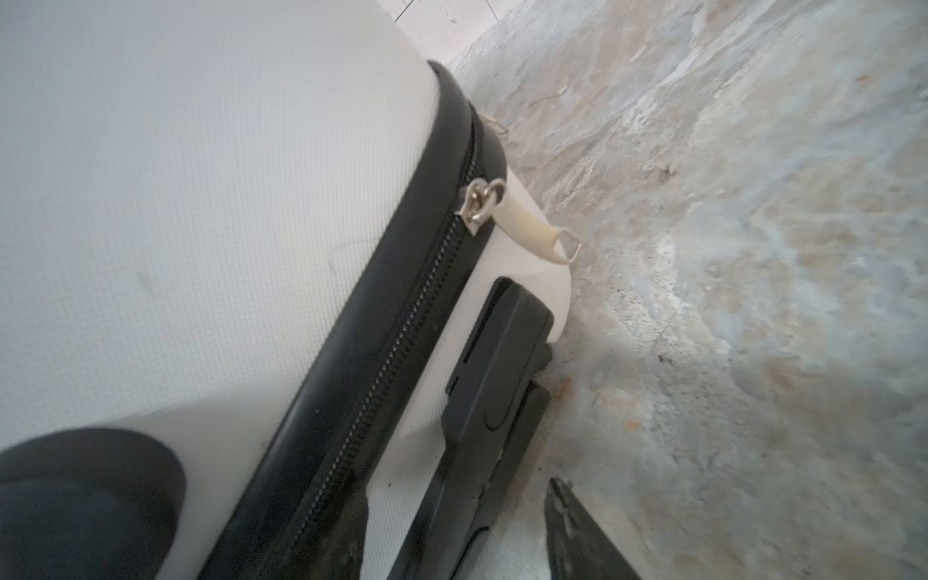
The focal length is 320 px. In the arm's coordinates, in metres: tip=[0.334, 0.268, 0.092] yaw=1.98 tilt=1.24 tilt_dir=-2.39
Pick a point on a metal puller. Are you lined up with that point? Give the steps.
Metal puller: at (482, 198)
Where the gripper would land if it went straight down: (570, 520)
Offset right in the picture ≈ 0.042 m (measured parallel to the ground, though from here the point appears left of the landing spot)
Offset up in the picture ≈ 0.066 m
Picture right, in the arm's axes = (cos(yaw), sin(yaw)) = (cos(1.98), sin(1.98)) = (-0.398, 0.917)
Picture up, in the arm's axes = (-sin(yaw), cos(yaw)) = (-0.917, -0.398)
Move = offset right · picture right + offset up · picture up = 0.042 · (-0.398, 0.917) + 0.066 · (-0.917, -0.398) = (-0.077, 0.012) m
Target = tip + move = (0.334, 0.268) + (-0.077, 0.012) = (0.257, 0.280) m
Distance to move = √((-0.077)² + 0.012²) = 0.078 m
Lined up (within 0.02 m)? 0.078 ≥ 0.02, so no
